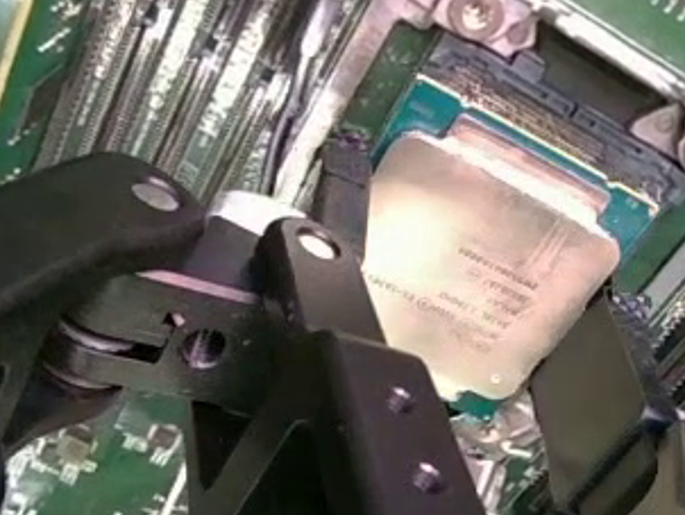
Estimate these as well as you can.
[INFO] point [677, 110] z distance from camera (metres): 0.149
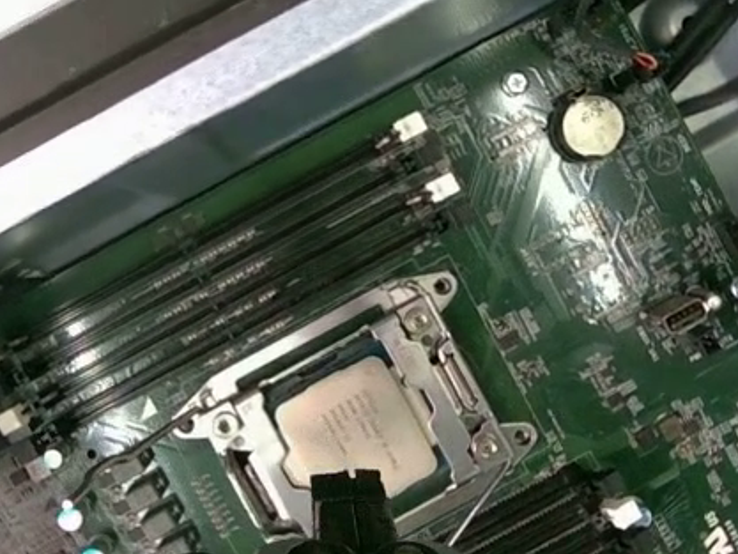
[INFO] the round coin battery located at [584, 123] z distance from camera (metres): 0.226
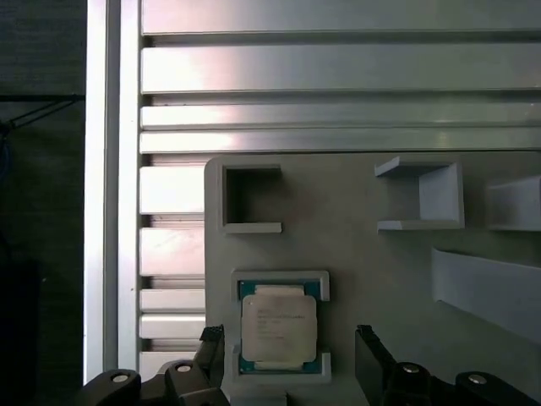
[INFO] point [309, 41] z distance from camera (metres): 0.224
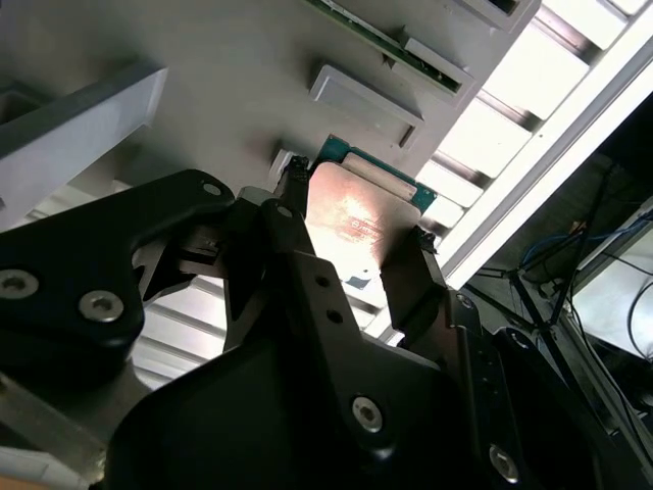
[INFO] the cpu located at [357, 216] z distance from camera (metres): 0.145
